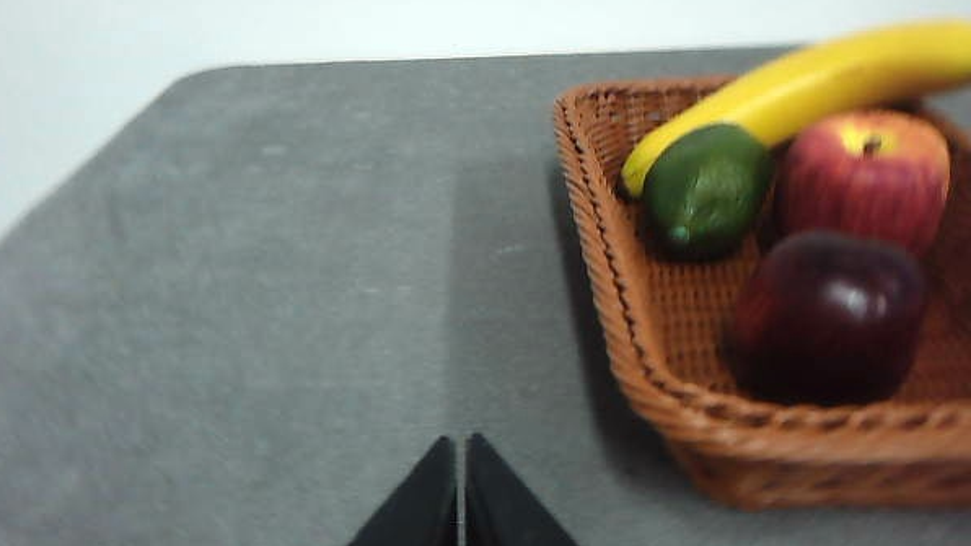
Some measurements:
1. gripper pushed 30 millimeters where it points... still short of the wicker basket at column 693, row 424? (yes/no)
yes
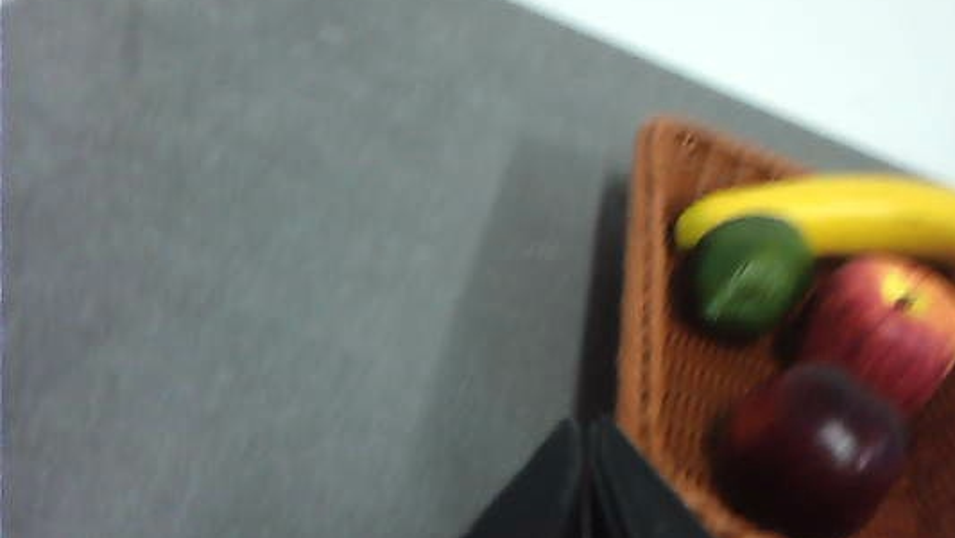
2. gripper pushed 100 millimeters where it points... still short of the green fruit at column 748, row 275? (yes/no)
yes
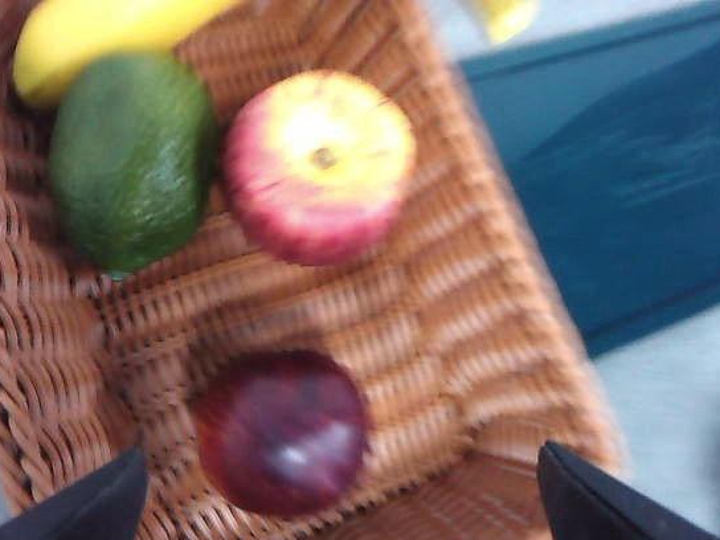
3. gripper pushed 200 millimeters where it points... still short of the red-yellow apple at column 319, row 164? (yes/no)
no
